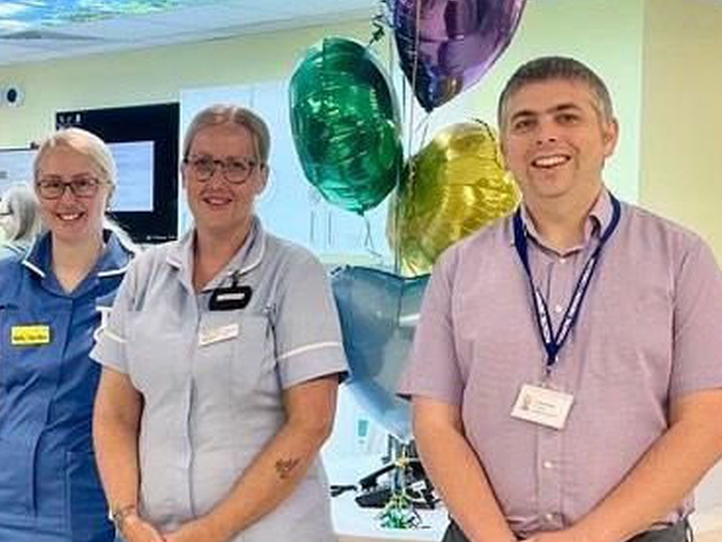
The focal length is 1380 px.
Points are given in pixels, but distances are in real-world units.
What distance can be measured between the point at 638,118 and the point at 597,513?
14.5ft

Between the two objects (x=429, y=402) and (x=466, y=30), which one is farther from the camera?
(x=466, y=30)

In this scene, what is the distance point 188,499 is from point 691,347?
858mm

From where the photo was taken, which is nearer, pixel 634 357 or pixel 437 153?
pixel 634 357

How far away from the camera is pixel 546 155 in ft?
6.83

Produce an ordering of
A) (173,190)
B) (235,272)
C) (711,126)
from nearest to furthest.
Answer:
(235,272) < (711,126) < (173,190)

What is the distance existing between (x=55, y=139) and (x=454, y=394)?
938mm

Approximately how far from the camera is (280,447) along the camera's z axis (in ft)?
7.63

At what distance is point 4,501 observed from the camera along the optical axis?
2.53 m

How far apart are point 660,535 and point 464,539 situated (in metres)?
0.28

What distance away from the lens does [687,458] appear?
2032 mm

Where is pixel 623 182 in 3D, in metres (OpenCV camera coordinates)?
(1.13, -0.39, 6.28)

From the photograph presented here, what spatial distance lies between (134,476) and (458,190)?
0.86 m

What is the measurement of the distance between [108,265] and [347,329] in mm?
477

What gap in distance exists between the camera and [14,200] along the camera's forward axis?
14.0 ft

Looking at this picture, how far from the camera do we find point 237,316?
237cm

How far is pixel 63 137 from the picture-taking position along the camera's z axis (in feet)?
8.41

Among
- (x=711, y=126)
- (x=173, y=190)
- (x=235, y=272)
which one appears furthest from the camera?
(x=173, y=190)

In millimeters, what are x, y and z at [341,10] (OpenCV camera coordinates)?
(-102, -1291, 6900)

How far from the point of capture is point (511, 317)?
208 cm

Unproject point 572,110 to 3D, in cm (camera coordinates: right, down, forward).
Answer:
(30, -24, 210)

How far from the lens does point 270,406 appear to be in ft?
7.77

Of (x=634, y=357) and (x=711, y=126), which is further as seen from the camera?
(x=711, y=126)
